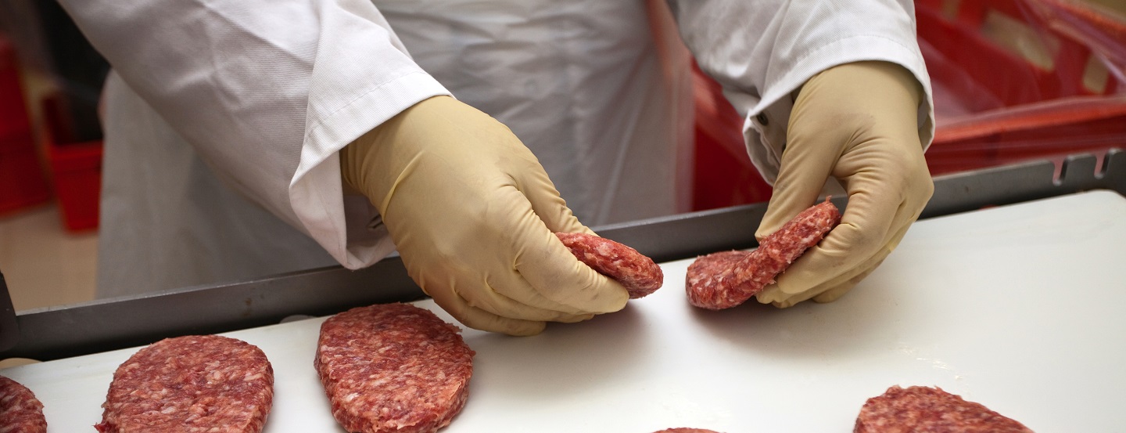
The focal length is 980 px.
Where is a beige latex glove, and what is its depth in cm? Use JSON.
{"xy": [475, 220], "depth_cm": 54.6}
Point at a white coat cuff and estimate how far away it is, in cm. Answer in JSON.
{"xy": [325, 166], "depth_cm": 59.1}
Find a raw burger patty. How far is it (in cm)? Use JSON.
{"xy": [758, 263], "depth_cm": 57.4}
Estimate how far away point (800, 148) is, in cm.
62.3
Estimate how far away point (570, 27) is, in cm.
77.5
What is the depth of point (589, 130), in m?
0.818
